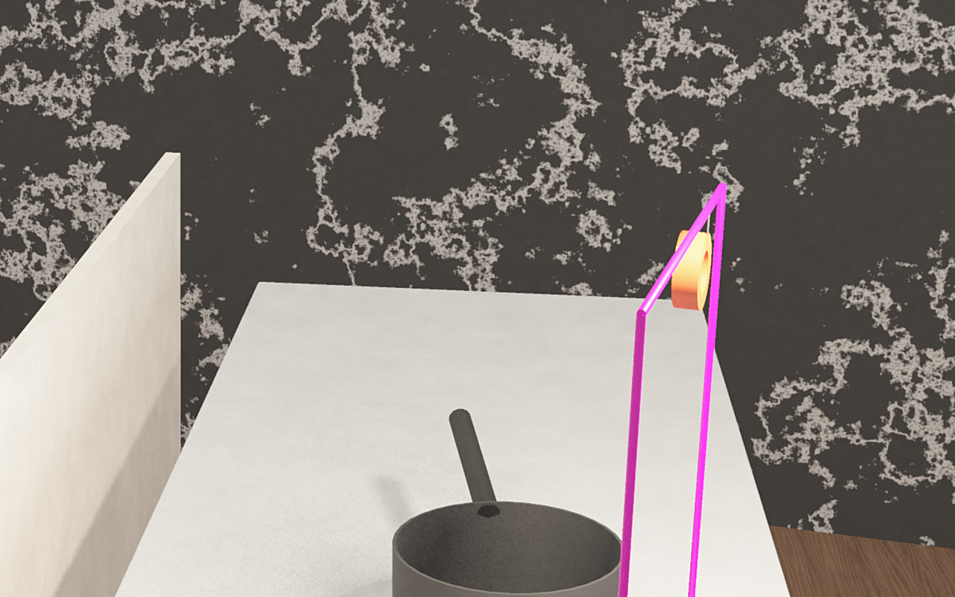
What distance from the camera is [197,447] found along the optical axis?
224.0 centimetres

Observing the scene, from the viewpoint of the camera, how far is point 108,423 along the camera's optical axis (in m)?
2.401

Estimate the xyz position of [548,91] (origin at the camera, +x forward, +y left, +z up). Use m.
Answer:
(4.258, -0.149, 0.438)

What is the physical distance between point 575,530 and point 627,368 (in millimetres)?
789

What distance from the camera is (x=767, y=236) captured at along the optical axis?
4.228m

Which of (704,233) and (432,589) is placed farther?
(432,589)

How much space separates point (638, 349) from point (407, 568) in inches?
21.27

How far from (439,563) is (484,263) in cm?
260.6

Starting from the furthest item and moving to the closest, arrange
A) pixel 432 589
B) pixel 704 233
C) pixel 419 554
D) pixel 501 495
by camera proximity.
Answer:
pixel 501 495
pixel 419 554
pixel 432 589
pixel 704 233

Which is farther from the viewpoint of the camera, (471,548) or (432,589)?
(471,548)

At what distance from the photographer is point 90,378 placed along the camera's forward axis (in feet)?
7.488

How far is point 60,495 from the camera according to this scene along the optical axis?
2.149 m

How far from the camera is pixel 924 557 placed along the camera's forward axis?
13.988 ft

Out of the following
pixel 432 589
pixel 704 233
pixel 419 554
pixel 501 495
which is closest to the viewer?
pixel 704 233

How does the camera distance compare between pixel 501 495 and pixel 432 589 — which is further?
pixel 501 495

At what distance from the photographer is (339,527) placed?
203.7 centimetres

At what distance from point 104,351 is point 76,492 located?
196 millimetres

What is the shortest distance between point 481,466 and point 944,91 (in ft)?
8.047

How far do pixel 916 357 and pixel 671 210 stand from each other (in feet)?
1.965

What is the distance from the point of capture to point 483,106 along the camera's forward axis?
4.300 metres

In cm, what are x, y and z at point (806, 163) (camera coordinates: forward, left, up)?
(416.8, -68.0, 27.9)

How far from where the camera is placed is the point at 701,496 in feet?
5.208

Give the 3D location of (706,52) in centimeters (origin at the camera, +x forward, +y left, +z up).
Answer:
(415.6, -47.2, 50.8)
